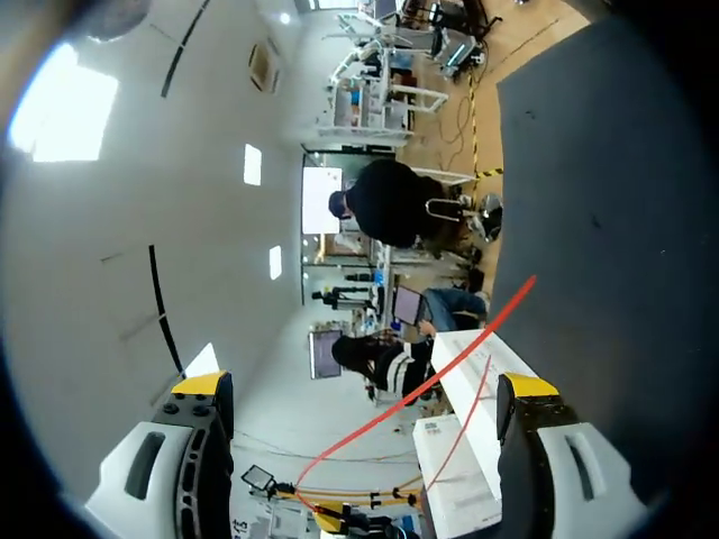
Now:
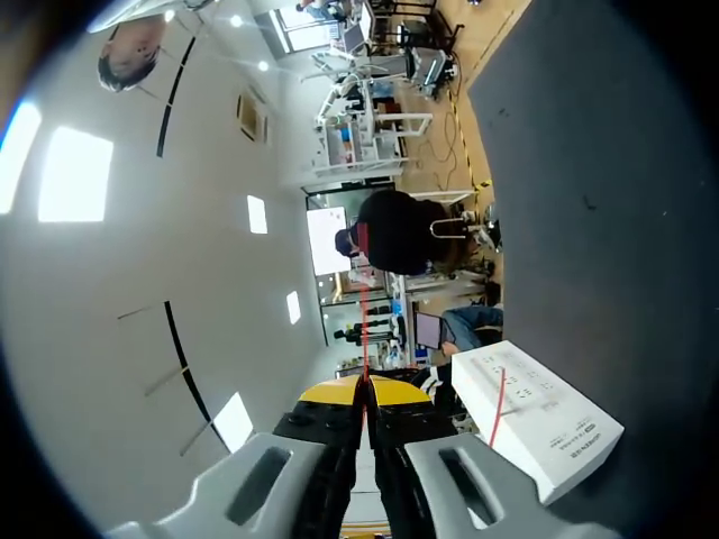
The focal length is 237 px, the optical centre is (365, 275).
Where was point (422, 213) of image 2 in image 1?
[420, 189]
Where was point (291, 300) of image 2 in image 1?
[274, 255]
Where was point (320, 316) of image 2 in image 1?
[300, 274]
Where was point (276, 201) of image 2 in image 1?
[274, 154]
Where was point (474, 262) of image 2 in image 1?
[462, 246]
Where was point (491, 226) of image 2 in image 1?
[486, 215]
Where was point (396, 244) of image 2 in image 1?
[389, 214]
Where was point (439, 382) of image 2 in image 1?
[412, 359]
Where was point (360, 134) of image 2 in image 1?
[370, 100]
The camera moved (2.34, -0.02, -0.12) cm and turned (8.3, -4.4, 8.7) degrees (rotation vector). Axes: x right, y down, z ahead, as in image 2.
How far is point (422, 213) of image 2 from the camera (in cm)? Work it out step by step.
In image 1: (420, 189)
Lens distortion: small
Corrected for the turn = (420, 189) rotated by (-8.3, 4.4, -8.7) degrees = (426, 216)
Shift in x = 426 − 422 = 4 px, too small to triangulate
Estimated depth ≈ 134.2 cm
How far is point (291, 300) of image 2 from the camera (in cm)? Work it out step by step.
In image 1: (274, 255)
Lens distortion: small
Corrected for the turn = (274, 255) rotated by (-8.3, 4.4, -8.7) degrees = (295, 302)
Shift in x = 295 − 291 = 4 px, too small to triangulate
Estimated depth ≈ 454.8 cm
